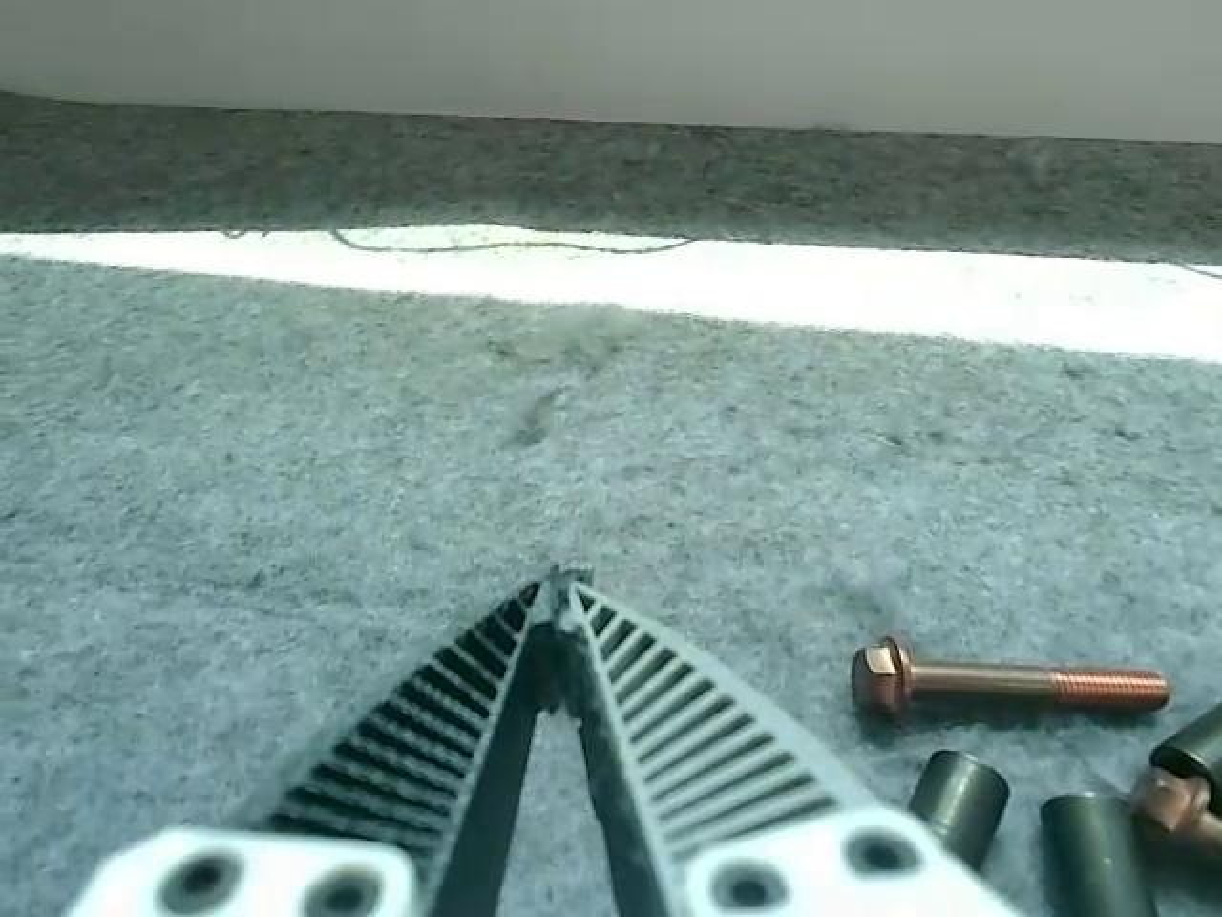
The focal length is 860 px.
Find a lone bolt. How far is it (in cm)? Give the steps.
Location: (1012, 681)
Edges: (851, 671), (1150, 710)
Apparent span = √((1150 - 851)² + (710 - 671)²) = 302 px
True span ≈ 7.4 cm
Depth = focal length · true span / apparent span = 860 · 7.4 / 302 = 21.1 cm
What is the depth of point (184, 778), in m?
0.21
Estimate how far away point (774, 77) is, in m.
0.42
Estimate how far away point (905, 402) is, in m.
0.29
